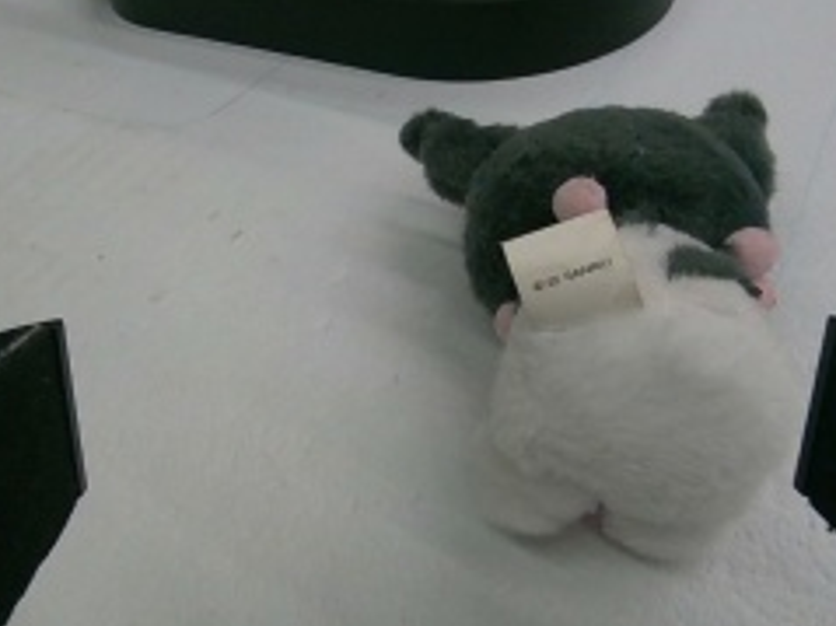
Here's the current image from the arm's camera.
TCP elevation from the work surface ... 57 millimeters.
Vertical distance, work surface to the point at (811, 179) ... 0 millimeters.
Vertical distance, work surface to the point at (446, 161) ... 34 millimeters.
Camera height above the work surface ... 143 millimeters.
